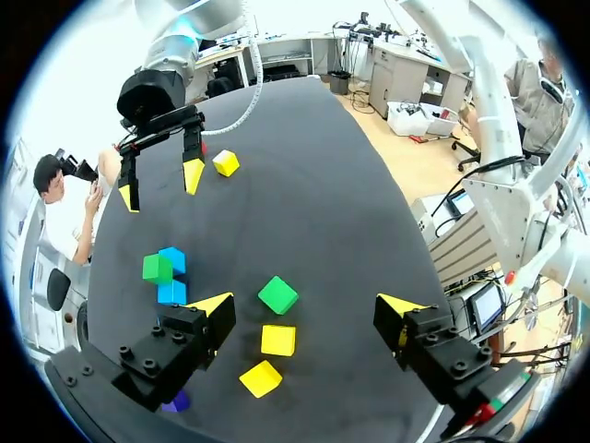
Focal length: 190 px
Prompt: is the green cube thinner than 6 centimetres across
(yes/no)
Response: Yes

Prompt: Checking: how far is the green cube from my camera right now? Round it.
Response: Approximately 19 centimetres

